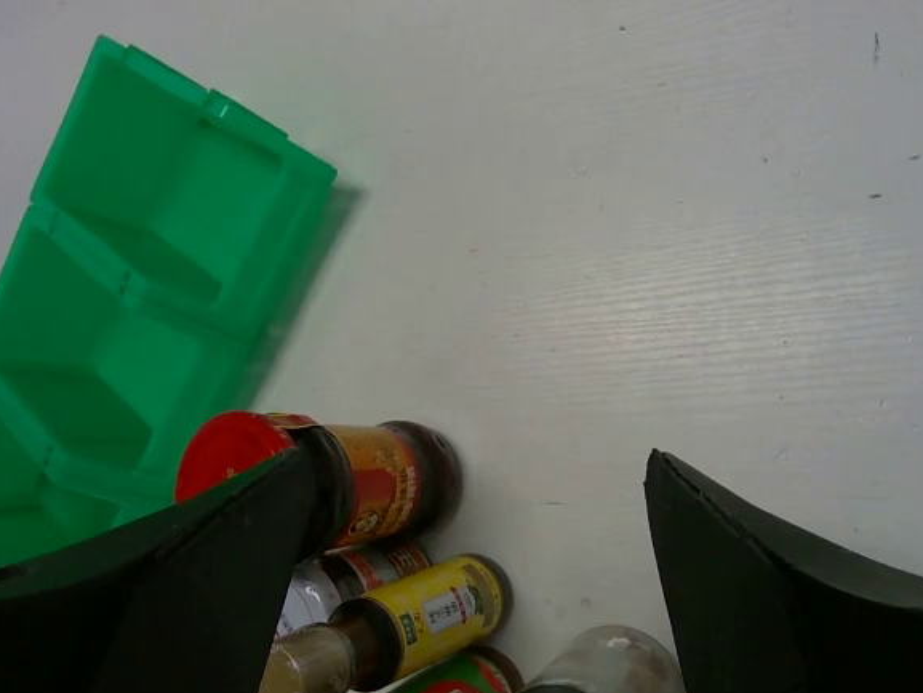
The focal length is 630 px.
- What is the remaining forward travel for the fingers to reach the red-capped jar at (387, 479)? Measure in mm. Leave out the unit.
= 73
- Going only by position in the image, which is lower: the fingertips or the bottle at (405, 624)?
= the bottle at (405, 624)
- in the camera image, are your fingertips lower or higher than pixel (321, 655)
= higher
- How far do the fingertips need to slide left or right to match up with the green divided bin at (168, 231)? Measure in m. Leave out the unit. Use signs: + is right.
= -0.250
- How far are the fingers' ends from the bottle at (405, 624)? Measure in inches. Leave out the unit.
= 5.3
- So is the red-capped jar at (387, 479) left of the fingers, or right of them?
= left
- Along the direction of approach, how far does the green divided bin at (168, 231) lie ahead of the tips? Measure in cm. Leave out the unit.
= 30.9
